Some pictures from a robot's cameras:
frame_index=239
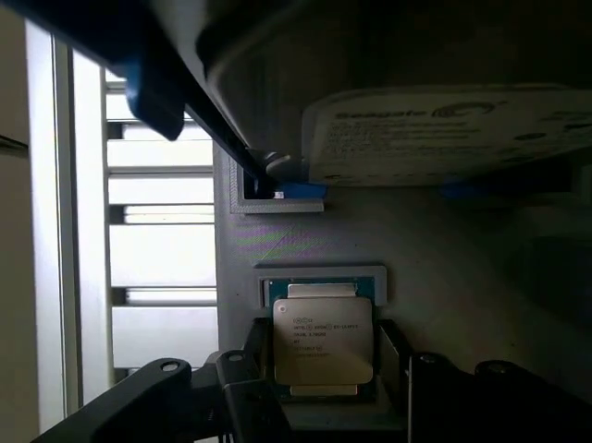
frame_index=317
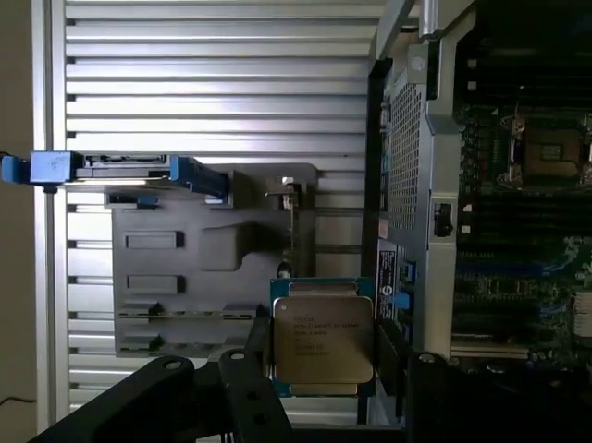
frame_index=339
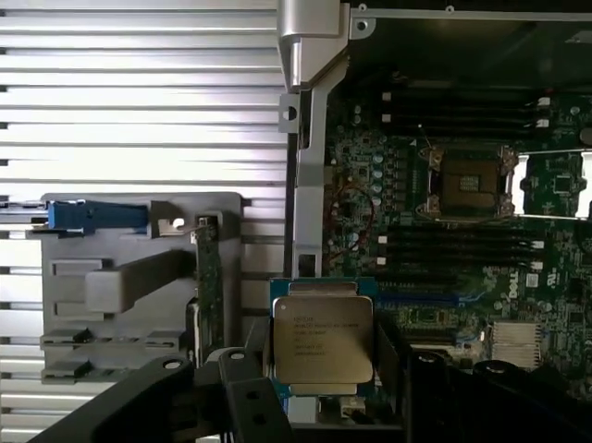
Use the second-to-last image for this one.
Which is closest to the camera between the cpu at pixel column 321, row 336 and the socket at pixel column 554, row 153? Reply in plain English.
The nearer to the camera, of the cpu at pixel column 321, row 336 and the socket at pixel column 554, row 153, is the cpu.
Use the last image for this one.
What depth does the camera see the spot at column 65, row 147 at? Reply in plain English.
Looking through the camera, the spot at column 65, row 147 is about 0.388 m away.
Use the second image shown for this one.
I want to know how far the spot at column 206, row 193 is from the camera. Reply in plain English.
Looking through the camera, the spot at column 206, row 193 is about 0.291 m away.
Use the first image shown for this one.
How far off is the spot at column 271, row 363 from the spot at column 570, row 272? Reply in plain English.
The spot at column 570, row 272 and the spot at column 271, row 363 sit about 0.122 m from each other.
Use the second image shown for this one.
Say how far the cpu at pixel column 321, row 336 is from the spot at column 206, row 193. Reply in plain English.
The real-world distance between the cpu at pixel column 321, row 336 and the spot at column 206, row 193 is approximately 0.185 m.
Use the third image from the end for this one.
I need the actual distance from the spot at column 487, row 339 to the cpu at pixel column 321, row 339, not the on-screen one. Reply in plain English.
The distance separating the spot at column 487, row 339 and the cpu at pixel column 321, row 339 is roughly 0.079 m.
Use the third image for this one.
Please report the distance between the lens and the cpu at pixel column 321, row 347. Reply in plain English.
In camera coordinates, the cpu at pixel column 321, row 347 has a depth of 0.136 m.
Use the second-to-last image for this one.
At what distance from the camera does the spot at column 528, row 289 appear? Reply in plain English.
From the lens, the spot at column 528, row 289 is about 0.364 m away.
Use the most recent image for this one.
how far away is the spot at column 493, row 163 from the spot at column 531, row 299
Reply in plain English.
The distance separating the spot at column 531, row 299 and the spot at column 493, row 163 is roughly 0.145 m.
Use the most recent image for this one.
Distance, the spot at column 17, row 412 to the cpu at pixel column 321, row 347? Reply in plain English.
As the crow flies, the spot at column 17, row 412 to the cpu at pixel column 321, row 347 is 0.446 m.
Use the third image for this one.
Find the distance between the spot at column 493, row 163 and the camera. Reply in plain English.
The spot at column 493, row 163 sits 0.359 m from the camera.
